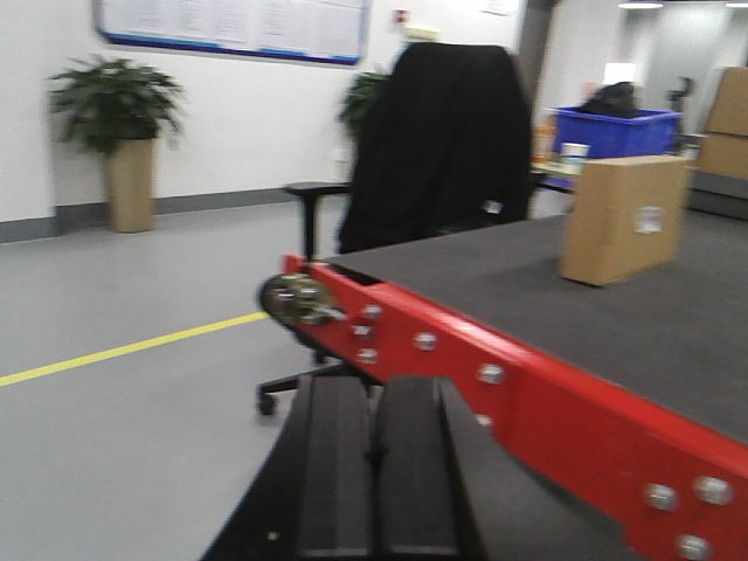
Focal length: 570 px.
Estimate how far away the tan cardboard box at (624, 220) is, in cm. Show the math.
Real size ≈ 17.2 cm
Edges: (615, 281), (634, 157)
Size in pixels = √((634 - 615)² + (281 - 157)²) = 125 px
Distance = focal length · real size / size in pixels = 570 · 17.2 / 125 = 78.4 cm
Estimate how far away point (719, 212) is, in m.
1.30
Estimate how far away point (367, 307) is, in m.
0.68
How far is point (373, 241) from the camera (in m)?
1.72
